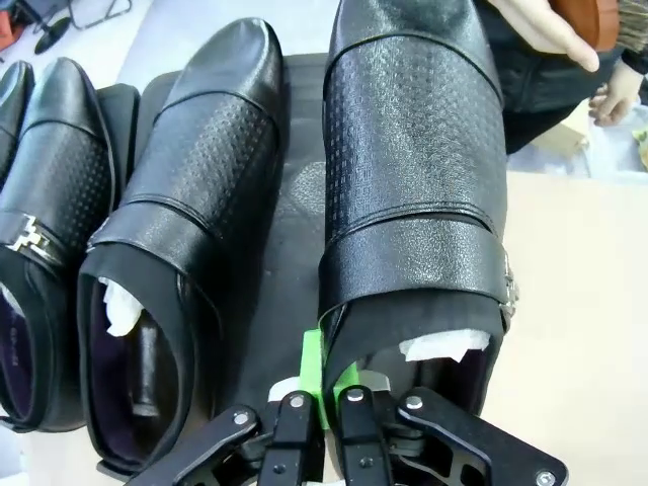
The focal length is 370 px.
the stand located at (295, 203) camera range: 0.23 m
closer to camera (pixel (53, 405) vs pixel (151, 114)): pixel (53, 405)
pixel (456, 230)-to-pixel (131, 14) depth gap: 1.57 m
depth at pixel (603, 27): 0.13 m
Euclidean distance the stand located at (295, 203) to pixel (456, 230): 0.14 m
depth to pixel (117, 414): 0.17 m
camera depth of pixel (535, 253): 0.30 m
